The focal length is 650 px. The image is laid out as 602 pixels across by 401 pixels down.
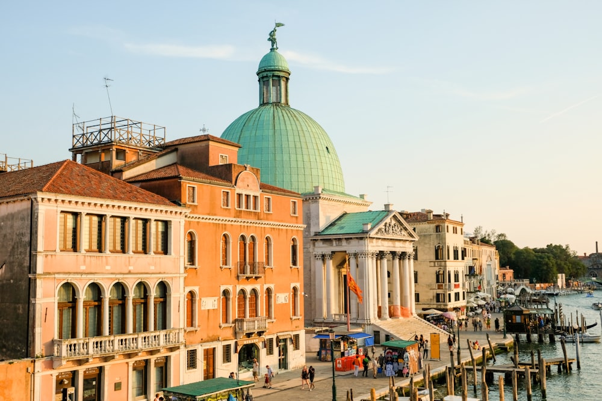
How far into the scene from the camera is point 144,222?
112ft

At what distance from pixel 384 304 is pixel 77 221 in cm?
3621

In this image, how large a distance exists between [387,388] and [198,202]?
15.4m

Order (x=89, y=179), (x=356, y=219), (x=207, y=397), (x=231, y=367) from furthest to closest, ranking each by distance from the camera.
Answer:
(x=356, y=219), (x=231, y=367), (x=89, y=179), (x=207, y=397)

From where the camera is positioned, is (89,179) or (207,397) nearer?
(207,397)

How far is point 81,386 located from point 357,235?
3323 centimetres

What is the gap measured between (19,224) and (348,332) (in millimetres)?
31741

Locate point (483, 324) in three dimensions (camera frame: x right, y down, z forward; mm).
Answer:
(21296, 14573, 76562)

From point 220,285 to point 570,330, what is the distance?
43772mm

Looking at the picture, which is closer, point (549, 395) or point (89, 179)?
point (89, 179)

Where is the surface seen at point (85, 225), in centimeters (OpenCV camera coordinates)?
(-1015, 119, 3088)

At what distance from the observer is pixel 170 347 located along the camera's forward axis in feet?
112

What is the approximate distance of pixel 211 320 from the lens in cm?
3825

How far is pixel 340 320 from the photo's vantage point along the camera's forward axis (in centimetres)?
5944

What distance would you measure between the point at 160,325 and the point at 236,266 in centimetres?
714

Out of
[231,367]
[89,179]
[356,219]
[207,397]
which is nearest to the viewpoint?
[207,397]

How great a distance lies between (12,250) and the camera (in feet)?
97.0

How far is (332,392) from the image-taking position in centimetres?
3650

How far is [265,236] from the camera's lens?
141 ft

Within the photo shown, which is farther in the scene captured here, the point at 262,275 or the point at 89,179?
the point at 262,275

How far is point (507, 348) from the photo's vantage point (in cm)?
5881

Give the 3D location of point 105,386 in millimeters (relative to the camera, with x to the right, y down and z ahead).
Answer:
(-9185, 8747, 30688)

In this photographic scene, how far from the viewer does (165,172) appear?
38.7 m
